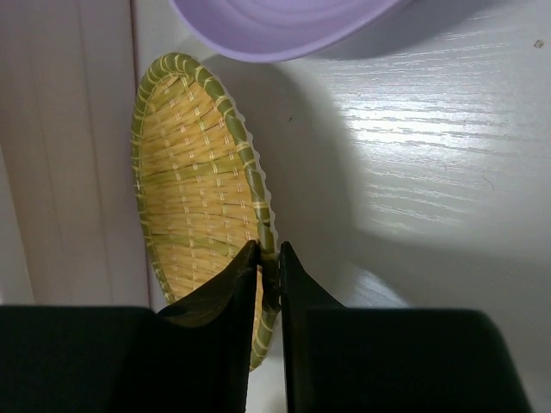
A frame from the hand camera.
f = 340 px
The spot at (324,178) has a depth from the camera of 14.2 cm.
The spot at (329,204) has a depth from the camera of 14.3 cm.
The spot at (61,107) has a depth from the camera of 21.6 cm.
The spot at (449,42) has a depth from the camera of 9.7 cm.
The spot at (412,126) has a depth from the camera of 11.0 cm.
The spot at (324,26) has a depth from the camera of 11.7 cm.
